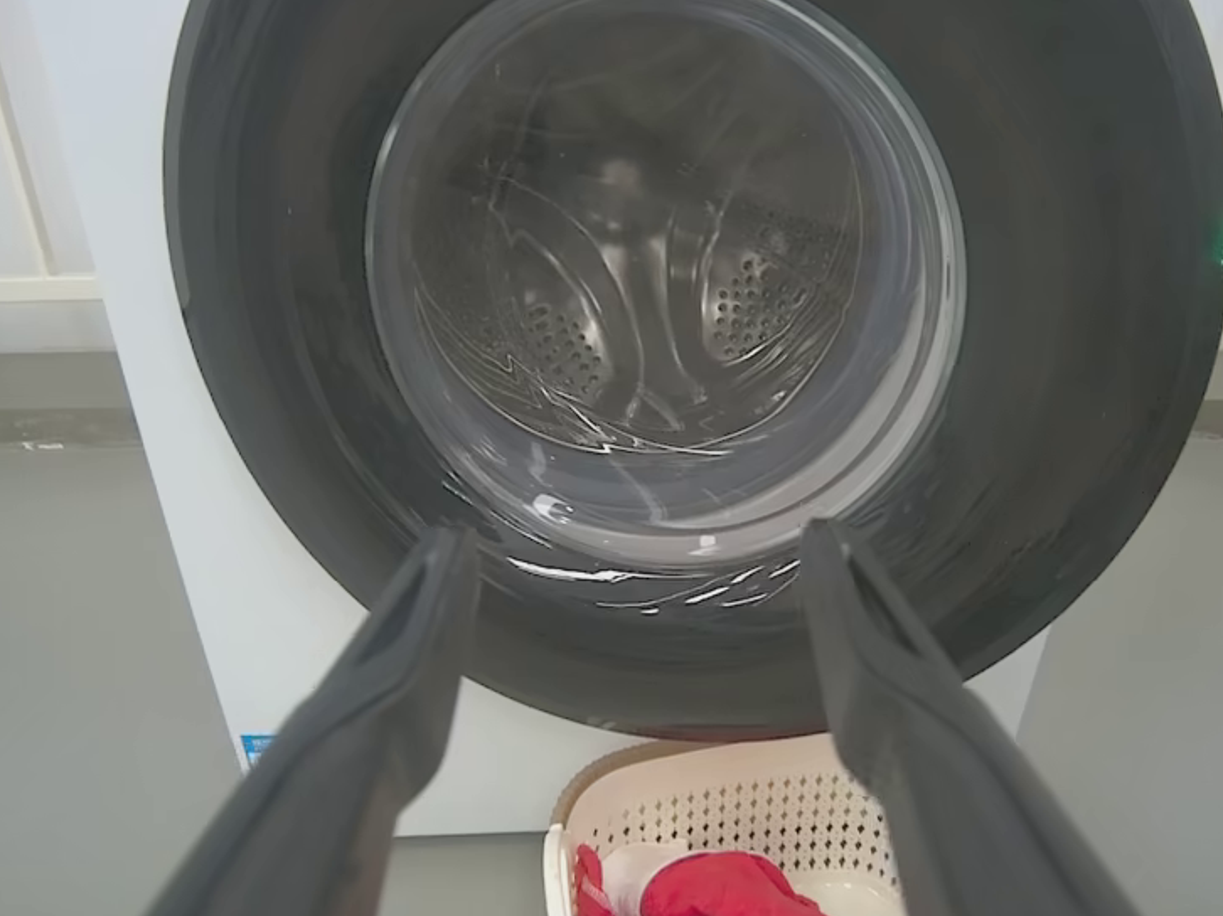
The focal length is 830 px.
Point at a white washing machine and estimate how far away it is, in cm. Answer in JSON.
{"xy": [649, 152], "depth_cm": 46.2}
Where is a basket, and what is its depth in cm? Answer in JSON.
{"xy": [762, 797], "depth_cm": 61.4}
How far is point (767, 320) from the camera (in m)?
0.510
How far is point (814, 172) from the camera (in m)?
0.462
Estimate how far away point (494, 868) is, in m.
0.638
